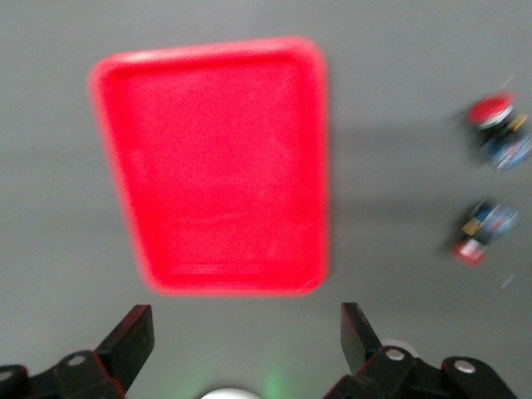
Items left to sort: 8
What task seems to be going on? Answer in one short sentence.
The gripper may be about to pick up the small objects and put them in the tray.
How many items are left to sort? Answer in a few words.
8 items
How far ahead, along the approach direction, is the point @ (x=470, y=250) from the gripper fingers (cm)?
27.9 centimetres.
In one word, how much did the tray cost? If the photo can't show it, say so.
Unknown
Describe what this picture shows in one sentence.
A camera above a grey surface sees an empty red tray, two small blurry multicoloured objects to its right, a white rounded object at the bottom edge, and black gripper fingers in the lower corners.
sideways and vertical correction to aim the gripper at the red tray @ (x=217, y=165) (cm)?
Left: 5.9 centimetres and up: 8.8 centimetres.
